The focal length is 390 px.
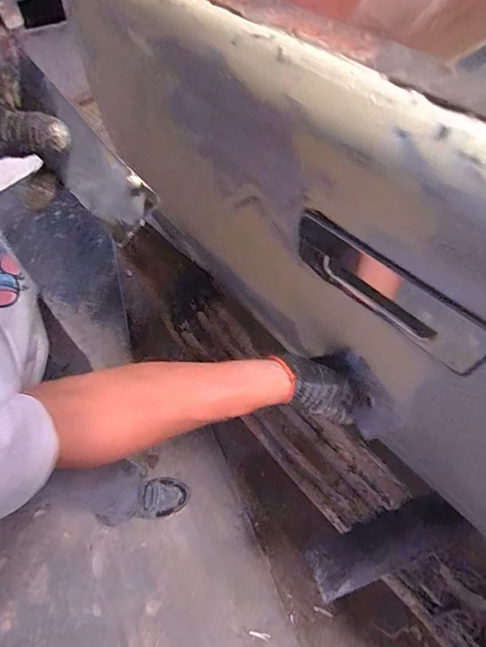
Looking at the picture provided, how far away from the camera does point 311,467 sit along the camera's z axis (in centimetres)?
82.8

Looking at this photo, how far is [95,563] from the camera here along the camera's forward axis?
110.7 cm

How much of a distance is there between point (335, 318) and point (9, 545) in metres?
1.159

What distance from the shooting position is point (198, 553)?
1138mm

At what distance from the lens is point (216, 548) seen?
1139 millimetres

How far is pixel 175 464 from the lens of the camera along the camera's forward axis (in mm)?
1245

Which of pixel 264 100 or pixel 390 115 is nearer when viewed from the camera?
pixel 390 115

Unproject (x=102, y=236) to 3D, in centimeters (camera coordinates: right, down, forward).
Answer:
(-57.0, -35.2, 156.9)

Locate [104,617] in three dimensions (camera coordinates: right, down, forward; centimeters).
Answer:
(-37.1, 79.1, 104.1)

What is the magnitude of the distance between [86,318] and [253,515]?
0.939m

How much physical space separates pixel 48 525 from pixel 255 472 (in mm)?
628

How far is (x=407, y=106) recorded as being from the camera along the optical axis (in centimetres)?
26.4

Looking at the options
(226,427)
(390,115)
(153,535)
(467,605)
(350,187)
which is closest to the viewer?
(390,115)

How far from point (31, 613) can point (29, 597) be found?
3.7cm

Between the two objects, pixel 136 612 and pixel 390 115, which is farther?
pixel 136 612

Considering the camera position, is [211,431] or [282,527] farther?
[211,431]

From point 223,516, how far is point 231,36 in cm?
117.6

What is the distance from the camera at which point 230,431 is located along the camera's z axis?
51.98 inches

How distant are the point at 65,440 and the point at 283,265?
314 millimetres

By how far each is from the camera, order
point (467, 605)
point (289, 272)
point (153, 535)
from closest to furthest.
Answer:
point (289, 272) → point (467, 605) → point (153, 535)

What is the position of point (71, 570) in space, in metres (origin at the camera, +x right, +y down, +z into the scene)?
(-0.480, 0.695, 1.088)

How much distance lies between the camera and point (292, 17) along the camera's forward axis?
1.086ft

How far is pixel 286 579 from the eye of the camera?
1078 mm
